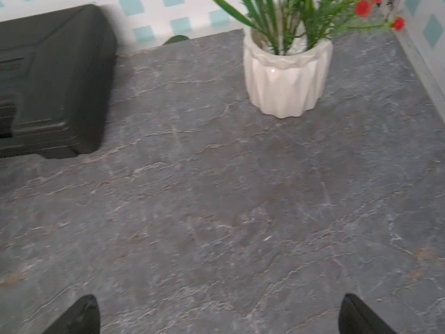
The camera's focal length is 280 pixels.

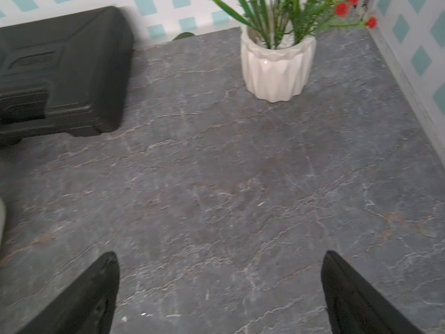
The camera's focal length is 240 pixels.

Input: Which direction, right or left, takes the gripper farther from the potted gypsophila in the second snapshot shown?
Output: Left
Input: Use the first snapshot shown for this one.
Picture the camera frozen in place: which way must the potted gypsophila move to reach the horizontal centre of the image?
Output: Left
